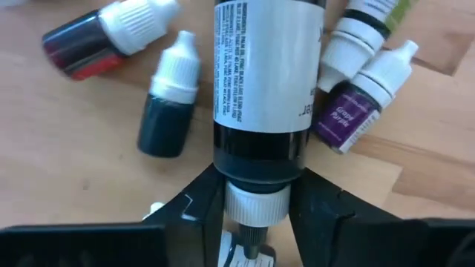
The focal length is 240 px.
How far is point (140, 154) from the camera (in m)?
0.113
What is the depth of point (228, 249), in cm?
11.0
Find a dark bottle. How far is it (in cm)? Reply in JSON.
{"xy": [91, 44], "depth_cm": 8.3}
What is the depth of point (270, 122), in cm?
7.4
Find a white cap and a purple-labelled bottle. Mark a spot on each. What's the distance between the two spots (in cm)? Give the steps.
White cap: at (357, 40), depth ≈ 8.2 cm
Purple-labelled bottle: at (350, 114), depth ≈ 8.7 cm
Offset in the image plane ≈ 2.5 cm
Depth offset = 8.7 − 8.2 = 0.5 cm
Distance = √(offset in the image plane² + depth offset²) = √(2.5² + 0.5²) = 2.5 cm
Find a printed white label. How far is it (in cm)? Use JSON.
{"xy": [268, 30], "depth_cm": 6.6}
